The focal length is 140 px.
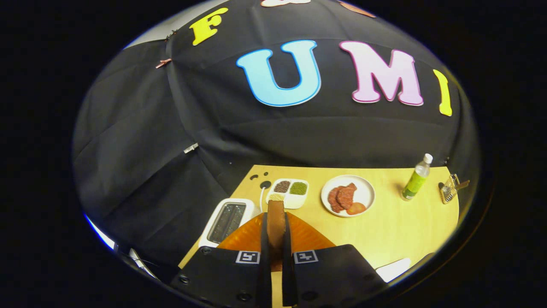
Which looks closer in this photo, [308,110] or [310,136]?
[308,110]

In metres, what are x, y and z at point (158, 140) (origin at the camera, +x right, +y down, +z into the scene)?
(-0.631, -0.117, 0.541)

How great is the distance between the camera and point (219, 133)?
749mm

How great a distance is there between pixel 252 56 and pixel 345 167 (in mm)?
699

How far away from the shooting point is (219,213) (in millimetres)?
323

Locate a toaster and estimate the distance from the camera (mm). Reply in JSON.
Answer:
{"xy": [226, 222], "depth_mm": 295}

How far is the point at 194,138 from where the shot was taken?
2.445 ft

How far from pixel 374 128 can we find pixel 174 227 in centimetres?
116.8

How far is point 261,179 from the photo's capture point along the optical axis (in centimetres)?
65.6

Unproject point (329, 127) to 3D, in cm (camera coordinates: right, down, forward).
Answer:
(21.1, -14.7, 52.3)

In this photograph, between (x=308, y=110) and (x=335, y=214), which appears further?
(x=308, y=110)

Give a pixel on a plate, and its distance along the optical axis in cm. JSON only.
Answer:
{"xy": [367, 197], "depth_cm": 41.0}

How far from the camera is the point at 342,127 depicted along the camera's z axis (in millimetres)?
502

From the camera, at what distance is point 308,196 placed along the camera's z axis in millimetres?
500

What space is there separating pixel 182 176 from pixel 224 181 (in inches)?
12.24

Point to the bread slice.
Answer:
(276, 220)

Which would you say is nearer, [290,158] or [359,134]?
[359,134]

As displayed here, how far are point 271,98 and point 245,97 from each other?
0.124 meters

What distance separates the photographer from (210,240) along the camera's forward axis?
24.1cm

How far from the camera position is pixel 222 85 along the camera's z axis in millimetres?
534
